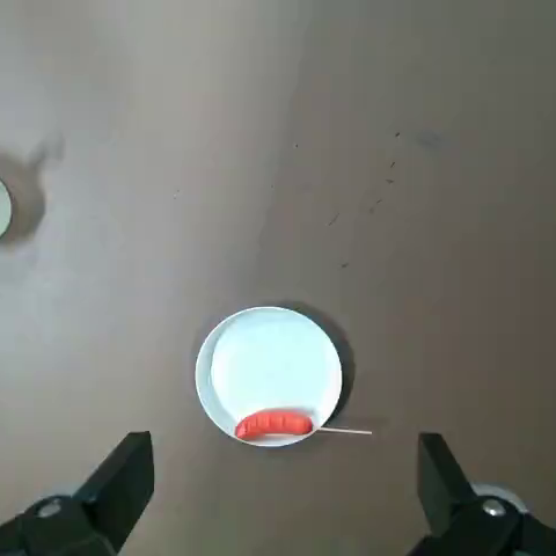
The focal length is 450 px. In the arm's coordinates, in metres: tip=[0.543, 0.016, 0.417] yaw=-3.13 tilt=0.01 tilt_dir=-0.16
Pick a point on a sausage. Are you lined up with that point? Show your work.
Sausage: at (269, 422)
Where the gripper would land: (309, 285)
Error right in the picture ≈ -0.052 m
Error up in the picture ≈ -0.169 m
Picture right, in the arm's axes = (cos(yaw), sin(yaw)) = (cos(-3.13), sin(-3.13)) = (-1.000, -0.012)
Picture up, in the arm's axes = (-sin(yaw), cos(yaw)) = (0.012, -1.000)
Move = error right × picture right + error up × picture up = -0.052 × (-1.000, -0.012) + (-0.169) × (0.012, -1.000) = (0.050, 0.170) m
Goal = tip + move = (0.543, 0.016) + (0.050, 0.170) = (0.593, 0.186) m
Distance to move = √(0.050² + 0.170²) = 0.177 m
Lined up (within 0.02 m)? 0.177 ≥ 0.02, so no
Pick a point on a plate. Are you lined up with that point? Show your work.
Plate: at (266, 358)
Where the gripper would land: (309, 285)
Error right in the picture ≈ -0.055 m
Error up in the picture ≈ -0.092 m
Picture right, in the arm's axes = (cos(yaw), sin(yaw)) = (cos(-3.13), sin(-3.13)) = (-1.000, -0.012)
Picture up, in the arm's axes = (-sin(yaw), cos(yaw)) = (0.012, -1.000)
Move = error right × picture right + error up × picture up = -0.055 × (-1.000, -0.012) + (-0.092) × (0.012, -1.000) = (0.054, 0.093) m
Goal = tip + move = (0.543, 0.016) + (0.054, 0.093) = (0.597, 0.109) m
Distance to move = √(0.054² + 0.093²) = 0.108 m
Lined up (within 0.02 m)? 0.108 ≥ 0.02, so no
